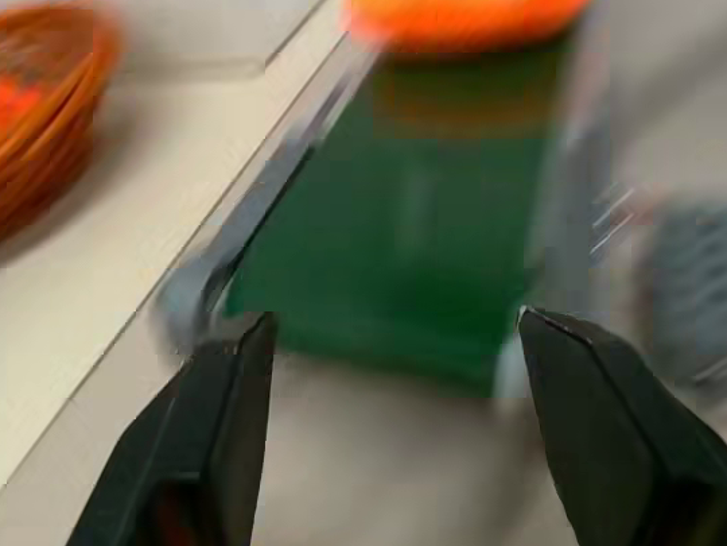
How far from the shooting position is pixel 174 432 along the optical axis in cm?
6.2

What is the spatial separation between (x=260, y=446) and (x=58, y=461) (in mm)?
147

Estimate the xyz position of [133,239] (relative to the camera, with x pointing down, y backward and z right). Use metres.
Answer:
(-0.017, -0.273, -0.119)

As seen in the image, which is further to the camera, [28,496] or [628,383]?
[28,496]

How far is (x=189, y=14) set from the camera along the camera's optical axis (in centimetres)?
35.7

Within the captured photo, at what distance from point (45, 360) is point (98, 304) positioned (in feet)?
0.111

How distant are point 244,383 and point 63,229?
0.876 ft

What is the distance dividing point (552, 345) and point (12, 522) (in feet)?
0.613

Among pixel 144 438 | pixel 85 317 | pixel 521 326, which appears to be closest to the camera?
pixel 144 438

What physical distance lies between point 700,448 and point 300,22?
0.452 m

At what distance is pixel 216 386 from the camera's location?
0.221 feet

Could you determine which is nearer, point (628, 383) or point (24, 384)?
point (628, 383)

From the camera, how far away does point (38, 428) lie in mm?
199

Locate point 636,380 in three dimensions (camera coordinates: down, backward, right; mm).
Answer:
(14, -69, 36)

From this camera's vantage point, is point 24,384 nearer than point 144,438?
No

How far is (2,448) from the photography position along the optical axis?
0.195 meters

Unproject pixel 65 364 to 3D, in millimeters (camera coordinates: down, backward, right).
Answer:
(39, -221, -128)

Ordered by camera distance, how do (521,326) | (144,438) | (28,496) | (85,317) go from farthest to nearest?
(85,317) > (28,496) > (521,326) > (144,438)

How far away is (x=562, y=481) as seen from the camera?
0.082 meters

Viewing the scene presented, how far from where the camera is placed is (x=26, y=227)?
11.75 inches

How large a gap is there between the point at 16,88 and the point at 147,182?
15.6 centimetres

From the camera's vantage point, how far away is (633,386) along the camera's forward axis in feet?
0.223

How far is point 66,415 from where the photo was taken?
0.658 feet
